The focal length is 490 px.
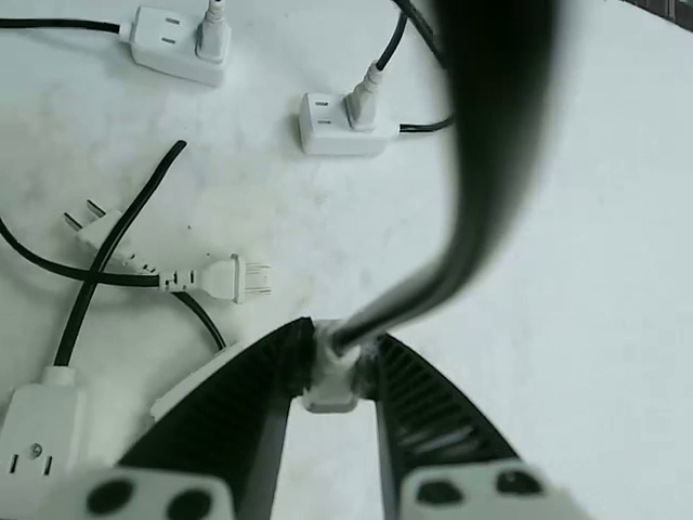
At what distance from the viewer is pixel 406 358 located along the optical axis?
0.116m

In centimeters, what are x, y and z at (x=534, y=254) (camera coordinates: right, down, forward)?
(10.2, -0.4, 28.1)

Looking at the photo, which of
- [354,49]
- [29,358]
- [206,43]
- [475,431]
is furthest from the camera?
[354,49]

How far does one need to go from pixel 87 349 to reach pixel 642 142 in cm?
35.0

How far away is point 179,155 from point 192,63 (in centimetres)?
4.9

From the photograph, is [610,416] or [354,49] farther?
[354,49]

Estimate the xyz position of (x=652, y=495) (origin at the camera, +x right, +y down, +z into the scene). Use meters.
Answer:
(0.152, 0.121, 0.250)

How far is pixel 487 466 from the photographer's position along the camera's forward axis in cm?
7.9

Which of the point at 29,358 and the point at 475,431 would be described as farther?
the point at 29,358

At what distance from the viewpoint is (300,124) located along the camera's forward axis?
26.5cm

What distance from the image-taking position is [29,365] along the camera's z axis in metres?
0.208

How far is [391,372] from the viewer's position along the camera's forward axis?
0.362ft

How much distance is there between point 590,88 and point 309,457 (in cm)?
29.6

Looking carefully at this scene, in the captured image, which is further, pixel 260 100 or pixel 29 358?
pixel 260 100

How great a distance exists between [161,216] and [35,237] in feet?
0.182

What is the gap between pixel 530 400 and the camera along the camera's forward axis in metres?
0.252

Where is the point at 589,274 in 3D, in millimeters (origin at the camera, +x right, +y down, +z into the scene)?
(135, 8, 285)

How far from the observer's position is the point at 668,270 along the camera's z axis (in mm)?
299

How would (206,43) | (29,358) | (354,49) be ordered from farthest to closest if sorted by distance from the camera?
1. (354,49)
2. (206,43)
3. (29,358)

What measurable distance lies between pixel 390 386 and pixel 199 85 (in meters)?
0.225

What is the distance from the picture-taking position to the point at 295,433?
22.2cm

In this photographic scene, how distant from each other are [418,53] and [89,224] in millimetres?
216

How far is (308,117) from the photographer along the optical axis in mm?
257
